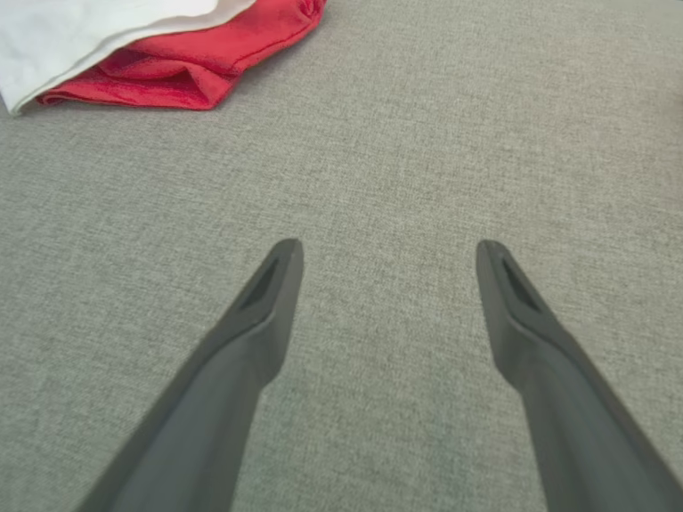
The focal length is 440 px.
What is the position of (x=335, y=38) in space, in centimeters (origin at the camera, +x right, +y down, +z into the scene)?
(-0.4, -12.9, 24.9)

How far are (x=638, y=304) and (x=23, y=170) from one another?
0.834ft

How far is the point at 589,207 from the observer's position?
17.1 centimetres

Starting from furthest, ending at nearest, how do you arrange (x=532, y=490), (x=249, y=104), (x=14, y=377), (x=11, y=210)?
(x=249, y=104) → (x=11, y=210) → (x=14, y=377) → (x=532, y=490)

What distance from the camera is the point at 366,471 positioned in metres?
0.129

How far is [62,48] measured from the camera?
0.204m

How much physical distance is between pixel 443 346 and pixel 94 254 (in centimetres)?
13.2

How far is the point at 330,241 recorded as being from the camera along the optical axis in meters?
0.167

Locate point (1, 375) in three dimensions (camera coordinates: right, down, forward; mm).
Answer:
(-110, 38, 146)

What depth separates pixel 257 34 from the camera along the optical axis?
21.8cm

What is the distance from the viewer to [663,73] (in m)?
0.228

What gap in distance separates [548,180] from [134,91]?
0.199 meters

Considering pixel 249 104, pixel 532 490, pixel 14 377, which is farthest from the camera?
pixel 249 104

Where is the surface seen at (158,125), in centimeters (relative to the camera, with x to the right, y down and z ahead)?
(-8.6, -6.2, 20.5)

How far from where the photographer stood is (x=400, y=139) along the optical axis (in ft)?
0.642

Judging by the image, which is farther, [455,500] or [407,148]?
[407,148]

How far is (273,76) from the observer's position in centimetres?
22.5

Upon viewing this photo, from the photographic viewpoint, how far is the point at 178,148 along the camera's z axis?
0.195 m

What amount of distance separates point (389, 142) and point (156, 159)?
0.338 feet

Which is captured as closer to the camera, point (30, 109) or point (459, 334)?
point (459, 334)

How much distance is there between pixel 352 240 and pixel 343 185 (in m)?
0.028

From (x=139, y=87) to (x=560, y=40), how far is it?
0.244 m

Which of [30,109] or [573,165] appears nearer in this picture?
[573,165]
